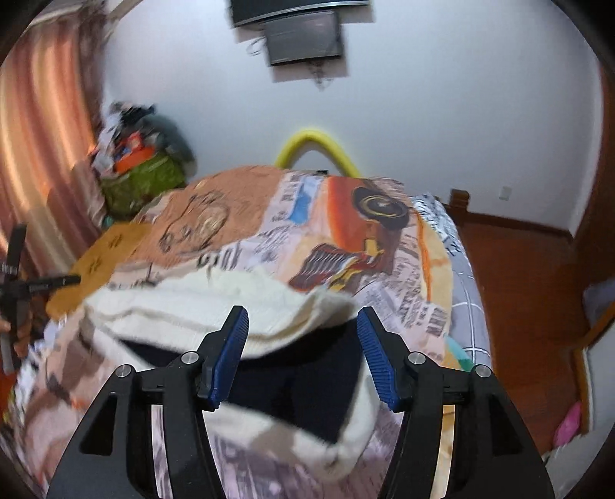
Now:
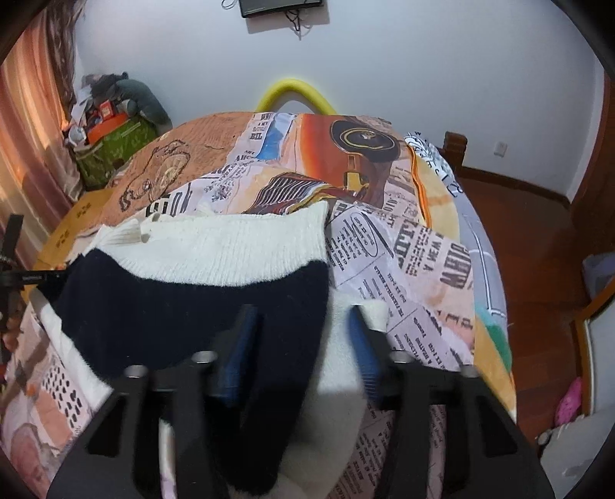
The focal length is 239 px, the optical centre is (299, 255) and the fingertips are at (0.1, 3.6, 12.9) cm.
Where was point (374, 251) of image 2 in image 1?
[385, 313]
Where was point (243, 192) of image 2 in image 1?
[288, 259]
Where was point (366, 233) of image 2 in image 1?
[381, 301]
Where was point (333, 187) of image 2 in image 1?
[359, 260]
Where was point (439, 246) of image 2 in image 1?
[426, 310]
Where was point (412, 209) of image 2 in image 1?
[415, 273]
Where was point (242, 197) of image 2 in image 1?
[289, 264]
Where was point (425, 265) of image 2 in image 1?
[417, 322]
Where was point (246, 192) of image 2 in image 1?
[292, 260]
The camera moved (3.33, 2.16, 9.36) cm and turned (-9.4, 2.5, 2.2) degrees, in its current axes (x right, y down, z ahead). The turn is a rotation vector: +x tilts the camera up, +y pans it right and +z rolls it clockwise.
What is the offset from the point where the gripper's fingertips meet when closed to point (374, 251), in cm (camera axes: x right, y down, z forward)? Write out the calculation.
In image 1: (385, 313)
Lens distortion: too large to triangulate
Estimated depth ~ 15.8 cm
Right of the camera ~ 5.1 cm
Down from the camera ~ -0.2 cm
Offset = (right, down, depth) - fingertips = (5.1, -0.2, 15.8) - (0.1, 3.6, 12.9) = (5.0, -3.8, 2.9) cm
Would closing now pinch that exact spot? no
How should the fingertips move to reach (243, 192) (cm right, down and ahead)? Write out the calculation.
In image 1: (288, 259)
Lens distortion: too large to triangulate
Estimated depth ~ 27.2 cm
Right of the camera ~ -6.8 cm
Down from the camera ~ -7.5 cm
Offset = (right, down, depth) - fingertips = (-6.8, -7.5, 27.2) - (0.1, 3.6, 12.9) = (-6.9, -11.1, 14.3) cm
Would closing now pinch that exact spot? no
